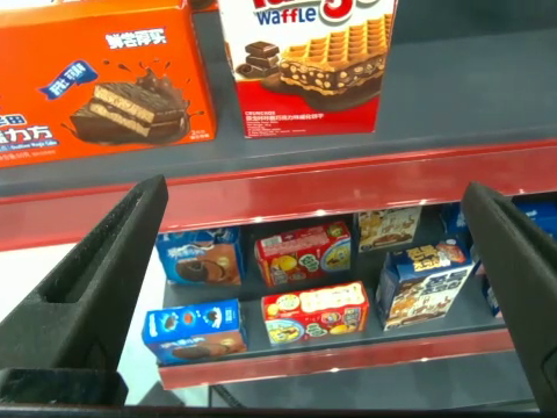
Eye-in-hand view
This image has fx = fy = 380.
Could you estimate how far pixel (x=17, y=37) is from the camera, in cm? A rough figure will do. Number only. 20
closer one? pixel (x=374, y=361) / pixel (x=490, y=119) pixel (x=490, y=119)
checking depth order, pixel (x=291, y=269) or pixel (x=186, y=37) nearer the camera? pixel (x=186, y=37)
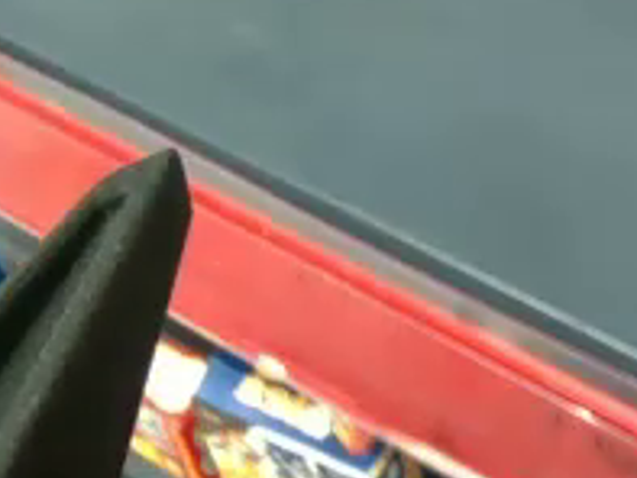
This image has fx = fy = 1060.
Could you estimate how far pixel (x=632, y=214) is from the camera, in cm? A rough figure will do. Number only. 27
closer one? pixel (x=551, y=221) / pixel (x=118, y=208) pixel (x=118, y=208)
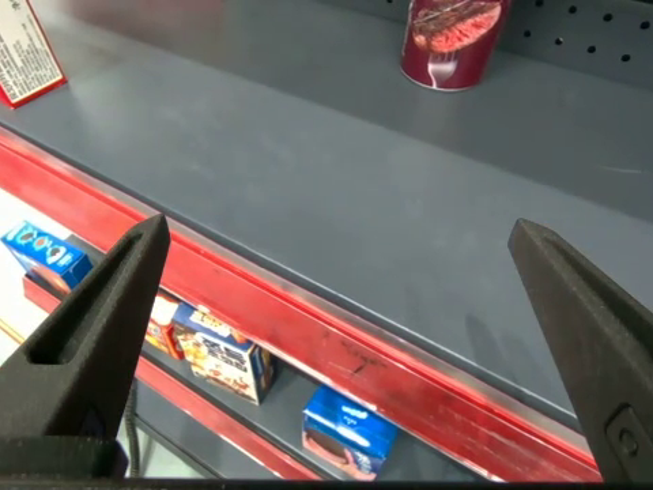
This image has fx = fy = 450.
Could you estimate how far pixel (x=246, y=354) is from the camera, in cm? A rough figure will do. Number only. 47
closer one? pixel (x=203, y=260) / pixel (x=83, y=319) pixel (x=83, y=319)
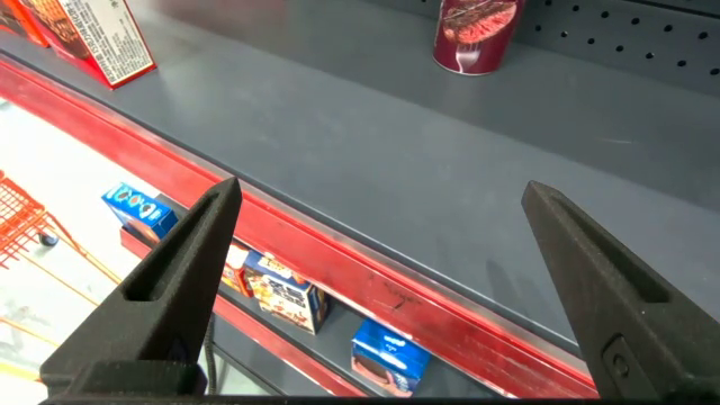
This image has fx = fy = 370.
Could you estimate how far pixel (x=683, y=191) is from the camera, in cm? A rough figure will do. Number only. 29
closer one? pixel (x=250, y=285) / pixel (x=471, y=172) pixel (x=471, y=172)
